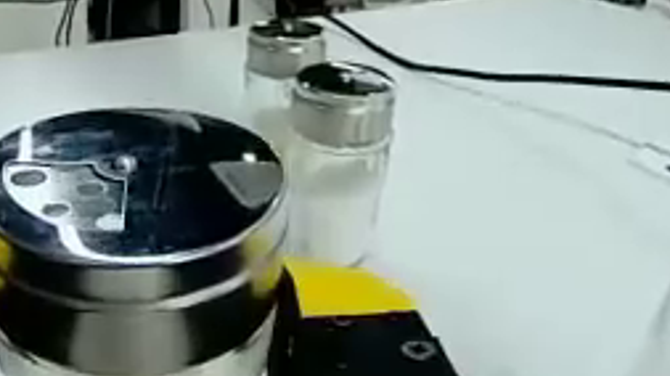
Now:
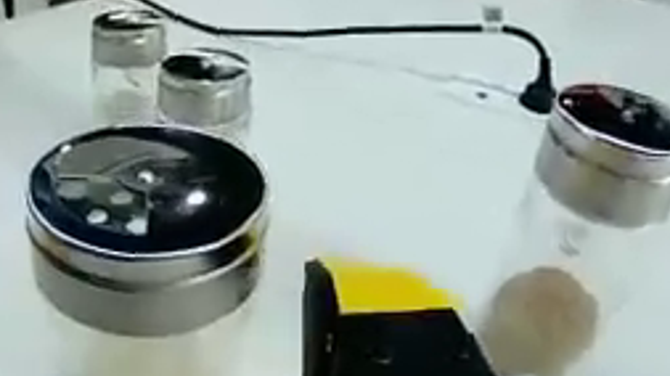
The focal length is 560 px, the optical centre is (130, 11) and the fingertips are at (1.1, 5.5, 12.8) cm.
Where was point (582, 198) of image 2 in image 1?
out of view
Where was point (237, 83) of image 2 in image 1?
[375, 100]
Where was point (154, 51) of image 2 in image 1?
[306, 62]
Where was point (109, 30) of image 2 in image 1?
[265, 36]
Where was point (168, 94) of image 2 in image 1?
[299, 104]
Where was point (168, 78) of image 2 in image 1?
[300, 87]
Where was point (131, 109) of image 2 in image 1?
[275, 123]
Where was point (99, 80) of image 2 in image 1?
[252, 90]
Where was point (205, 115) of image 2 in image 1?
[334, 133]
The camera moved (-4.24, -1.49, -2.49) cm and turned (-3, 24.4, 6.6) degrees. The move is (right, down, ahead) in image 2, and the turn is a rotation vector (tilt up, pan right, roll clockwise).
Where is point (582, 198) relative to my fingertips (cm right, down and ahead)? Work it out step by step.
In image 1: out of view, so can't triangulate
Depth by eye ≈ 11.4 cm
Right of the camera ≈ 12.9 cm
Down from the camera ≈ 5.4 cm
From the fingertips = (right, down, depth) - fingertips = (12.9, 5.4, 11.4) - (1.1, 5.5, 12.8) = (11.8, -0.1, -1.4) cm
Would closing now pinch that exact spot? no
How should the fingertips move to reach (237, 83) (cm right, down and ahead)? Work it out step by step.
In image 1: (375, 100)
Lens distortion: too large to triangulate
Depth by eye ≈ 25.1 cm
Right of the camera = (x - centre x) * depth / focal length = (237 - 130) * 25.1 / 560 = 4.8 cm
Down from the camera = (y - centre y) * depth / focal length = (83 - 11) * 25.1 / 560 = 3.2 cm
From the fingertips = (right, down, depth) - fingertips = (4.8, 3.2, 25.1) - (1.1, 5.5, 12.8) = (3.7, -2.3, 12.3) cm
Would closing now pinch that exact spot? no
